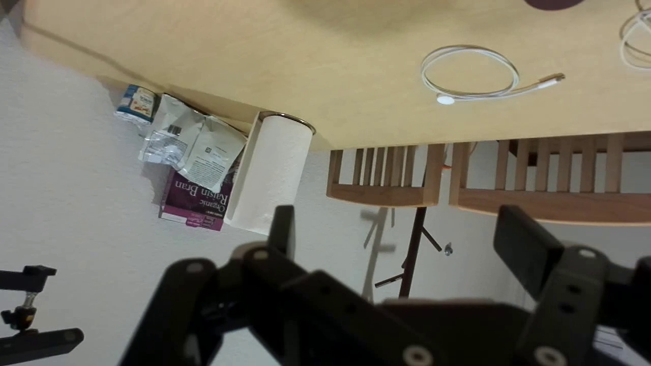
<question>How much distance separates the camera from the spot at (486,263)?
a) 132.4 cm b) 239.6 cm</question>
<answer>b</answer>
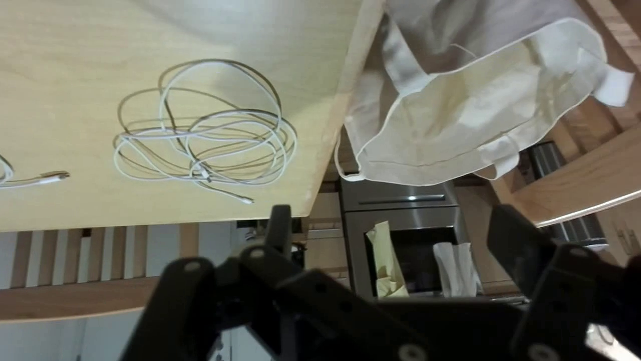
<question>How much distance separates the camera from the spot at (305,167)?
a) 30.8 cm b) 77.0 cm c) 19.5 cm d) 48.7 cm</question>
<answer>d</answer>
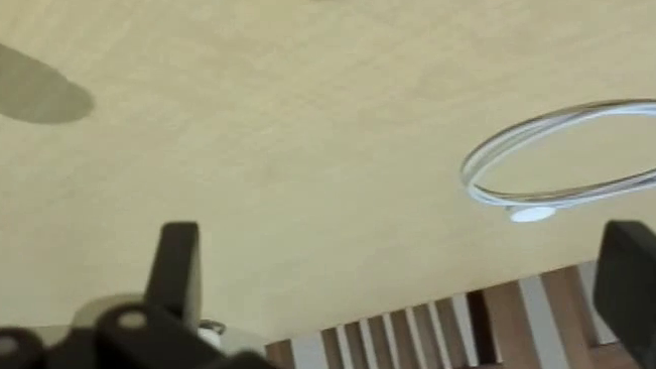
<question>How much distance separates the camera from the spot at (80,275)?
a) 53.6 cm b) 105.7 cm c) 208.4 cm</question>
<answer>a</answer>
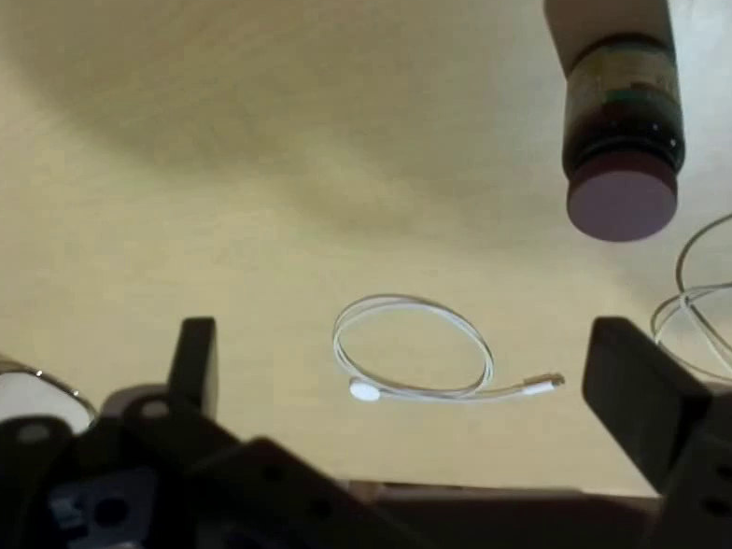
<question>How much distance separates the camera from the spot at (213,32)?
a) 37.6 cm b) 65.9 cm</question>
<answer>a</answer>
